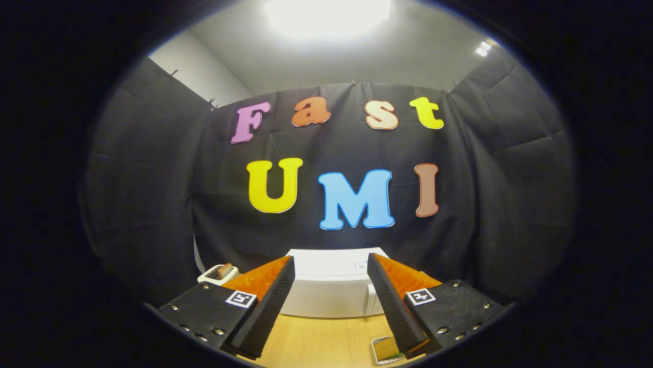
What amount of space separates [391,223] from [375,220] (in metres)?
0.08

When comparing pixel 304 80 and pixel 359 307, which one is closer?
pixel 359 307

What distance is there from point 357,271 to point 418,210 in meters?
0.47

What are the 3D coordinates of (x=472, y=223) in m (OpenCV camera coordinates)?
(0.808, 0.215, 0.683)

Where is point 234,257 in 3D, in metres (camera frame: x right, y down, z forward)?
(-0.553, 0.439, 0.767)

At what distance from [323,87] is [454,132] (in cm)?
90.2

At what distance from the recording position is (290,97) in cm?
90.0

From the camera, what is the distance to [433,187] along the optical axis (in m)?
0.75

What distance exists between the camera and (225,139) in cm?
86.3

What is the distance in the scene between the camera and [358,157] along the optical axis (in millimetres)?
791

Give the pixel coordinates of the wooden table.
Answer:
(321, 337)

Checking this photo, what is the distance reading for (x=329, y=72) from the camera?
168.6 centimetres

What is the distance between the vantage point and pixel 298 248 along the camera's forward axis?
0.76 m

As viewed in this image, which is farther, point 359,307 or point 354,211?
point 354,211

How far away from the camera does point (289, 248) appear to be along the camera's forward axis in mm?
760

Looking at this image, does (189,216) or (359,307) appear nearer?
(359,307)

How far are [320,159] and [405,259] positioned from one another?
28.96 inches

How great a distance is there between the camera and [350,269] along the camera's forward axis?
0.49 m
